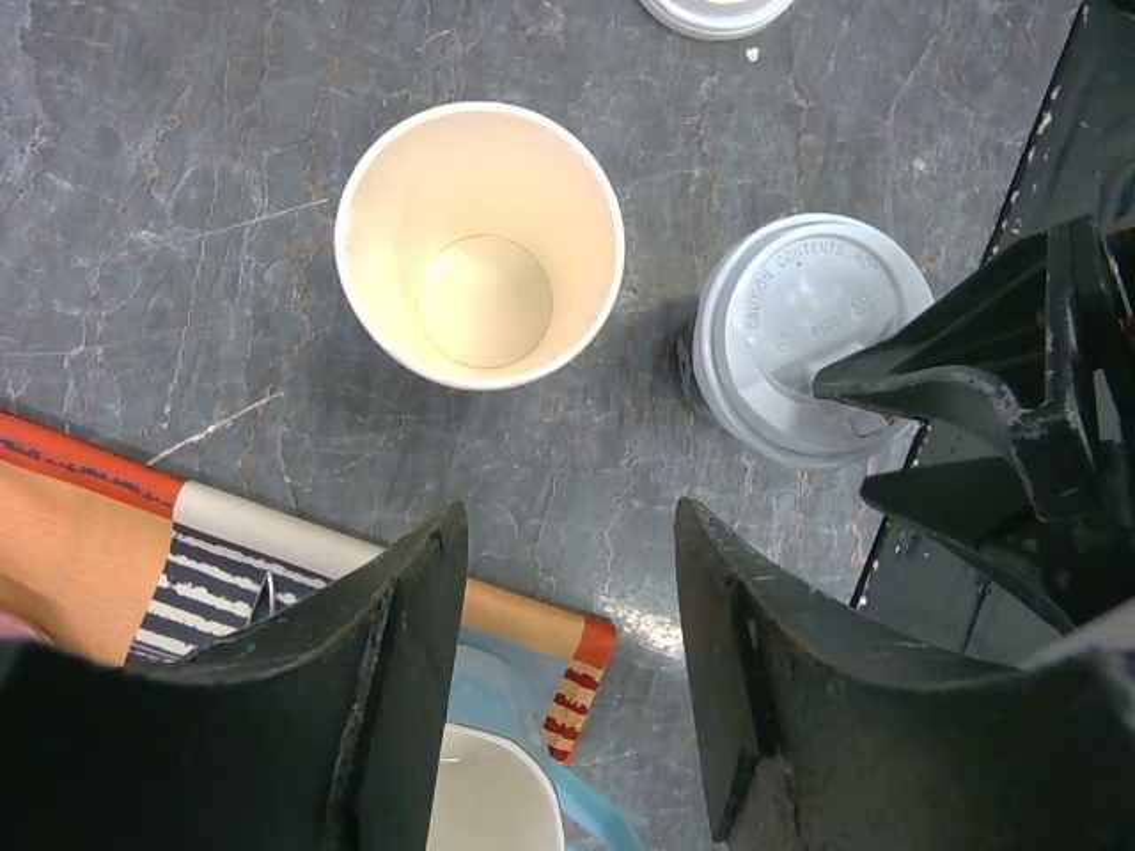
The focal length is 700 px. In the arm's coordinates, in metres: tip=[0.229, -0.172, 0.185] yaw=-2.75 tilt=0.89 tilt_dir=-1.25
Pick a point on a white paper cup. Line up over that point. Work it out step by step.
White paper cup: pixel (479, 222)
Spot straight below the gripper: (543, 472)
Offset right in the image ~ -0.029 m
Offset up in the image ~ 0.109 m
Image right, in the arm's axes = (cos(yaw), sin(yaw)) = (cos(-2.75), sin(-2.75)) = (-0.924, -0.382)
Image up, in the arm's axes = (-sin(yaw), cos(yaw)) = (0.382, -0.924)
Move = offset right * image right + offset up * image up = -0.029 * (-0.924, -0.382) + 0.109 * (0.382, -0.924) = (0.068, -0.090) m
New position = tip + move = (0.229, -0.172) + (0.068, -0.090) = (0.297, -0.262) m
Length of the move = sqrt(0.068**2 + (-0.090)**2) = 0.113 m
Lined up before the move (within 0.02 m)? 0.113 >= 0.02, so no
